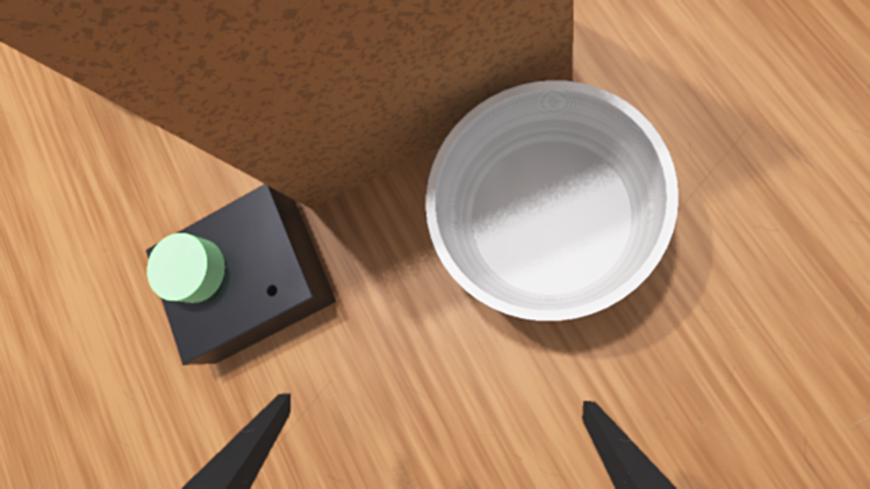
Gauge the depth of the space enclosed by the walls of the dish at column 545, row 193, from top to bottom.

3 cm.

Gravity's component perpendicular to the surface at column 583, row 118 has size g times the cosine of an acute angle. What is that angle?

75 deg.

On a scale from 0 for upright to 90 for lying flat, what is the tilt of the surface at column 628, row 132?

6 deg.

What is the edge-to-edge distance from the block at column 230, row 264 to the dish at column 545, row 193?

5 cm.

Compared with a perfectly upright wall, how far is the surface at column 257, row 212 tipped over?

90 deg.

